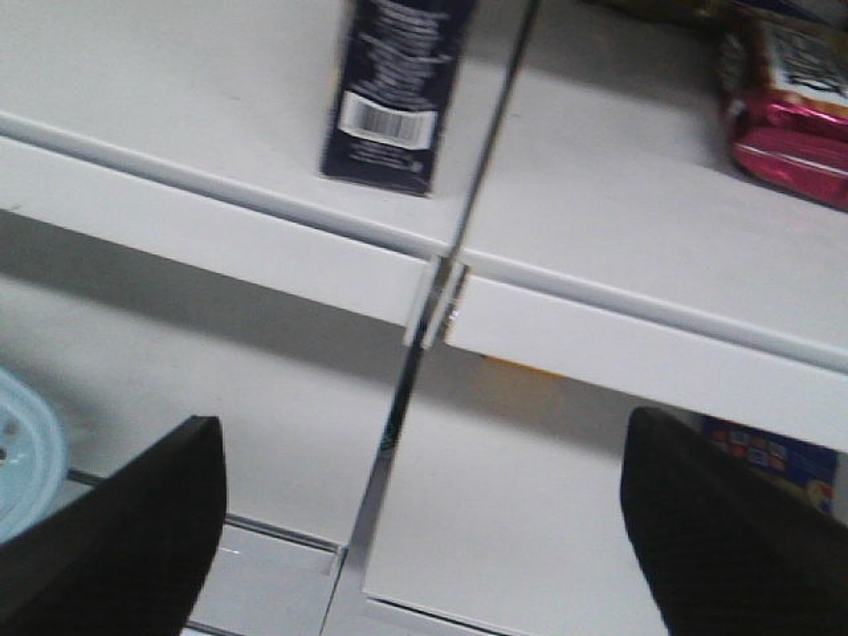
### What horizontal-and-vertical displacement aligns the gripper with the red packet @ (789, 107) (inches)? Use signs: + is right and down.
[+5.6, -1.9]

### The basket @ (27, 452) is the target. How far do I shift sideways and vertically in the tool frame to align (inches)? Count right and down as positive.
[-8.5, +5.5]

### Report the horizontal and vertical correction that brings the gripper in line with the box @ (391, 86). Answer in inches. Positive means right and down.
[-0.4, -2.3]

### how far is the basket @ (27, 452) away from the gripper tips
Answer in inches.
13.1

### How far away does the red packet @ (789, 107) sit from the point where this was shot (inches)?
10.1

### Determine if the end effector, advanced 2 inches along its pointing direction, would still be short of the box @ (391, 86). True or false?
True

